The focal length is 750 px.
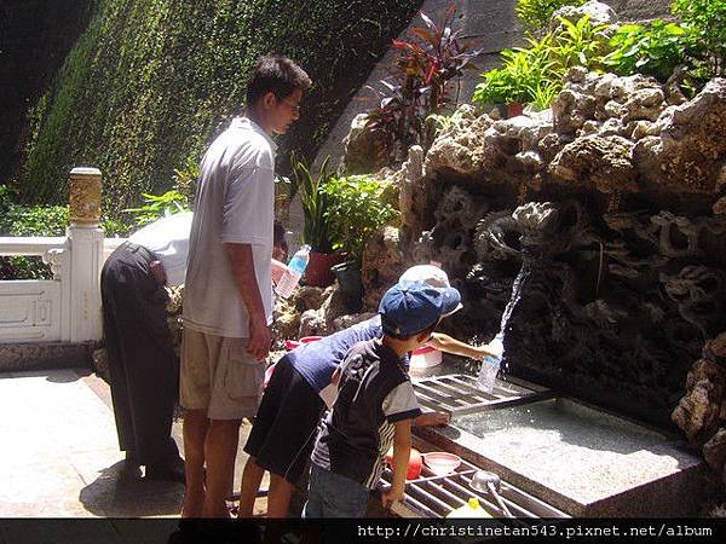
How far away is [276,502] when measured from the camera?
3.06 metres

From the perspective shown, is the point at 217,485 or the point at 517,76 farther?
the point at 517,76

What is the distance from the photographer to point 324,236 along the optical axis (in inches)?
260

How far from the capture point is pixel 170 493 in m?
4.01

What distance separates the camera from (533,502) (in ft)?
9.86

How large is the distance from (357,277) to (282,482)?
3.06 meters

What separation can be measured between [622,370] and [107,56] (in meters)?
13.5

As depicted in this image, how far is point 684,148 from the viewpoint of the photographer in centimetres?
358

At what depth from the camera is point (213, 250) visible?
10.1 ft

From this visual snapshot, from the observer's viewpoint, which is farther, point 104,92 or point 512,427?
point 104,92

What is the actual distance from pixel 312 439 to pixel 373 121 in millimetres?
4624

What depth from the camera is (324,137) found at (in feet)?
31.9

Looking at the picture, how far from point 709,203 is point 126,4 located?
13632mm

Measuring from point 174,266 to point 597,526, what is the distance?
251cm

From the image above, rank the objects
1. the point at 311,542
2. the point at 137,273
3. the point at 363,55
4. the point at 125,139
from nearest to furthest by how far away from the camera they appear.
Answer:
the point at 311,542 < the point at 137,273 < the point at 363,55 < the point at 125,139

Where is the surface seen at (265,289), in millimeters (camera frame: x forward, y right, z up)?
(3133, -406, -73)

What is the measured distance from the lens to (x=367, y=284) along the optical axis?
5.73 meters

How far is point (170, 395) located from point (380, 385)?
1.97 metres

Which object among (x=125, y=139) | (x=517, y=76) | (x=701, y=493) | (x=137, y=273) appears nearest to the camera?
(x=701, y=493)

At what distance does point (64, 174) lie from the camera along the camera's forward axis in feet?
50.1

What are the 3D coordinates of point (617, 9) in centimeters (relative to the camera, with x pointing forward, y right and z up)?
(607, 206, 213)

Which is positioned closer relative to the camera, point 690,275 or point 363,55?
point 690,275

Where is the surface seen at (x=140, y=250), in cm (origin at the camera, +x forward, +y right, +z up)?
(406, -120, 11)
